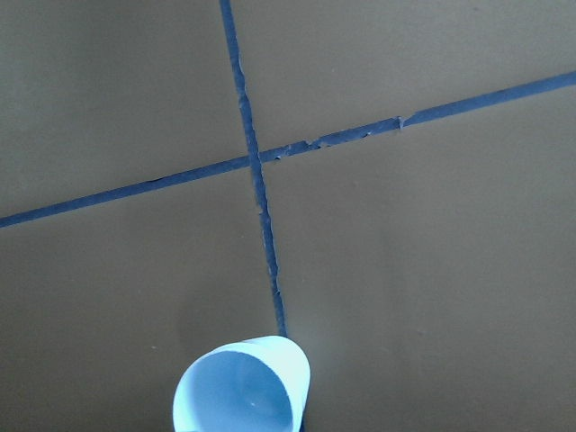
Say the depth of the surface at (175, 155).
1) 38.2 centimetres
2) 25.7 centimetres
1
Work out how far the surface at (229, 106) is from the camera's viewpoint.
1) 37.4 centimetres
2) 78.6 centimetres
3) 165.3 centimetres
1
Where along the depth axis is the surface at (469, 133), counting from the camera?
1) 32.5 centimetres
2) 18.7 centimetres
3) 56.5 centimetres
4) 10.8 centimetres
1
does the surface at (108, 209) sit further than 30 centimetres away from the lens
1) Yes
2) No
1
